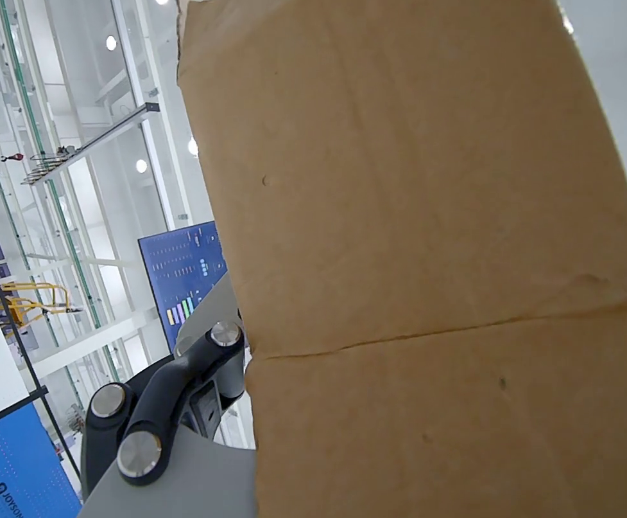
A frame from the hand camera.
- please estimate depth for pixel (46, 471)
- 2.09 metres.
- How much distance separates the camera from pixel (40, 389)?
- 2.07 metres.
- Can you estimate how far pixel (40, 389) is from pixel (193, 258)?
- 1.72 metres.
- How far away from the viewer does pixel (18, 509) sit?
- 1.92 metres.
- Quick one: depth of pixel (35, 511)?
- 2.02 metres.
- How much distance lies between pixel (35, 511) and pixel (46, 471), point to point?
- 0.32 metres.
